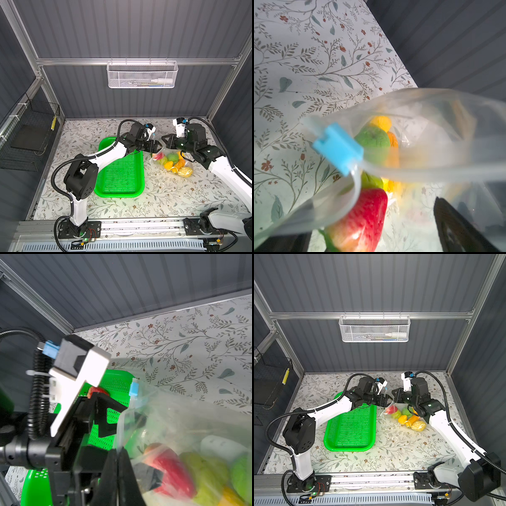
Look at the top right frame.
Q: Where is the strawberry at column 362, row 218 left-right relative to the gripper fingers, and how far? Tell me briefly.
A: Just about 1.0 cm left.
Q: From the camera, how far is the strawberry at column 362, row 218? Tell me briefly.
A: The camera is 12.5 cm from the strawberry at column 362, row 218.
